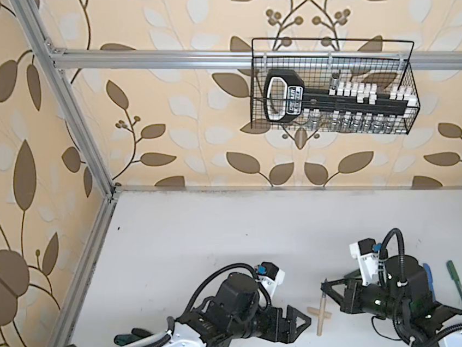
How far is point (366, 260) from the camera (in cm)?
79.0
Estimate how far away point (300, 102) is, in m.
0.85
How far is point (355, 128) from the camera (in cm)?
89.8
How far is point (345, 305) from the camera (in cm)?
75.6
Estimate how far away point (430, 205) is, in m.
1.21
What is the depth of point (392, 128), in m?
0.90
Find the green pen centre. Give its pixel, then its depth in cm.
(450, 265), 104.6 cm
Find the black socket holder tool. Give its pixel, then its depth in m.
(285, 98), 0.848 m
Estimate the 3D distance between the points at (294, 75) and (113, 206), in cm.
69.5
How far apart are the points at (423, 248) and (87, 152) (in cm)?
97.6
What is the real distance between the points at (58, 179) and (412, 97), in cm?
85.0
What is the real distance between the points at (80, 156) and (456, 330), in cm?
103.4
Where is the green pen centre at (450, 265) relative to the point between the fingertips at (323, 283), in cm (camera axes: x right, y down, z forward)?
35.5, -2.2, 19.4
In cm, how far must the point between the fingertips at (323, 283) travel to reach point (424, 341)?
25.6
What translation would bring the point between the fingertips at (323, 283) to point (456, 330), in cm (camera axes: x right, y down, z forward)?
16.8, 3.6, -25.4
